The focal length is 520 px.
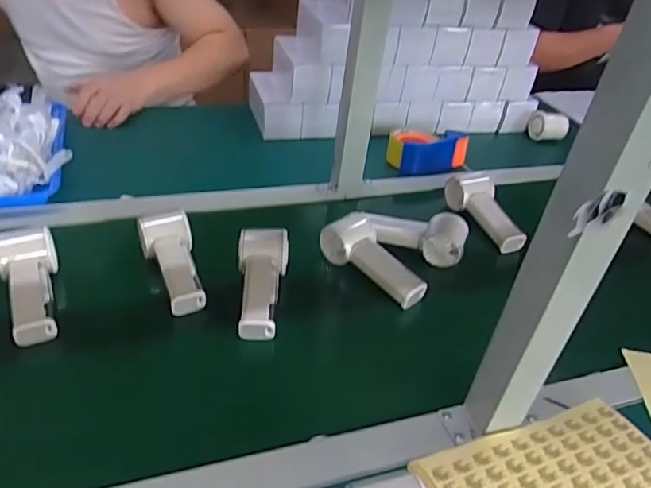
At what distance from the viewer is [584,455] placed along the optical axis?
46.7 cm

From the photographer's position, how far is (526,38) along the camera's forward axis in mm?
982

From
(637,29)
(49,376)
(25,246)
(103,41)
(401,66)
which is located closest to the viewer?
(637,29)

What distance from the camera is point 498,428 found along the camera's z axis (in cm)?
48.8

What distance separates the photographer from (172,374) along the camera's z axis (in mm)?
558

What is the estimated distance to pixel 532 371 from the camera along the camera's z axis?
1.458ft

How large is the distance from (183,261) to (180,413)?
18.1 cm

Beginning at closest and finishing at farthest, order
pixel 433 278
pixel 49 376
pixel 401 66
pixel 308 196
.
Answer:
pixel 49 376
pixel 433 278
pixel 308 196
pixel 401 66

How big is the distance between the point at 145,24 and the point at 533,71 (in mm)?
786

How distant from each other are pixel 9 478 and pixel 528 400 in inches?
18.84

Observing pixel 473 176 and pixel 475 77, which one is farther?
pixel 475 77

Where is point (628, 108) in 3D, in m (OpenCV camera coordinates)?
(0.177, -0.079, 0.304)

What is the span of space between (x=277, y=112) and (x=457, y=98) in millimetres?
364

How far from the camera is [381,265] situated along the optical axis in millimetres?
663

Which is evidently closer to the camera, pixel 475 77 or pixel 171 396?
pixel 171 396

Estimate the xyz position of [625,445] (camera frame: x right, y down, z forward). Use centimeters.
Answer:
(27.7, 18.6, 48.0)

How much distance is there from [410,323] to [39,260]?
17.75 inches

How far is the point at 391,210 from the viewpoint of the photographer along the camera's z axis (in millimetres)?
964

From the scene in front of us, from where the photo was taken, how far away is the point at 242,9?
8.528ft

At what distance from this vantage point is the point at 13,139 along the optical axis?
75.4 cm

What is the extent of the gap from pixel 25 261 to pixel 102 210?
6.77 inches

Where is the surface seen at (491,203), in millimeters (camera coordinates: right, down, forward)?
(251, -62, 784)

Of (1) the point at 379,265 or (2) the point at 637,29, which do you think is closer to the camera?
(2) the point at 637,29
